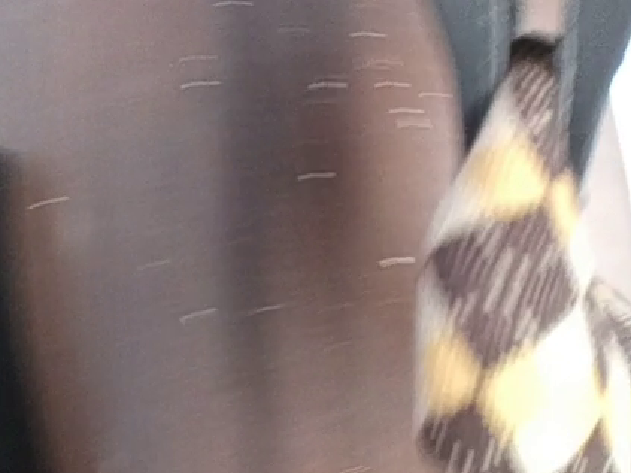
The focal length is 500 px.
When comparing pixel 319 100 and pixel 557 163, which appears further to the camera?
pixel 319 100

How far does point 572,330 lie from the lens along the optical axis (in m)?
0.083

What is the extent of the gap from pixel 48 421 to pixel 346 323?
0.827 feet

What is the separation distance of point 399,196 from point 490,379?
229mm

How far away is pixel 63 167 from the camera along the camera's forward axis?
362mm

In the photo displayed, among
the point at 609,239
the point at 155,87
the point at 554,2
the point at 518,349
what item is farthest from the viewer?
the point at 155,87

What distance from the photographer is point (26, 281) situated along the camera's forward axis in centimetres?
35.9

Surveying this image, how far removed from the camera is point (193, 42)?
1.144 feet

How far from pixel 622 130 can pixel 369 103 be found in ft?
0.545

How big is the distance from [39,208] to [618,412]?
0.401 metres

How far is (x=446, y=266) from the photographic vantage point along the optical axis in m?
0.089

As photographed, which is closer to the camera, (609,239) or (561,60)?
(561,60)

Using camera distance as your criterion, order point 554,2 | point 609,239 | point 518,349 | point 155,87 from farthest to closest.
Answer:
point 155,87, point 554,2, point 609,239, point 518,349

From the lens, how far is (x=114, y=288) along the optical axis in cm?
33.9

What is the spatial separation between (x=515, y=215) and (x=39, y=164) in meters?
0.390

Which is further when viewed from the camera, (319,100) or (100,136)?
(100,136)

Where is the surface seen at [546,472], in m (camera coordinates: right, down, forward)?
(0.042, 0.041, 0.077)

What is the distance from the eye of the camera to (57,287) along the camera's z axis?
0.351 meters

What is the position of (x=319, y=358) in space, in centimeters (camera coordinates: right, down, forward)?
(0.3, 7.5, 30.2)

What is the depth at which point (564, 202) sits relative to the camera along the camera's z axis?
0.282 ft

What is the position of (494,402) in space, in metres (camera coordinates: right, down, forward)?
(0.031, 0.028, 0.080)

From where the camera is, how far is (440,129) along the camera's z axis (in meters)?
0.303

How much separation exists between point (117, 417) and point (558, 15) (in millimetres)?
419
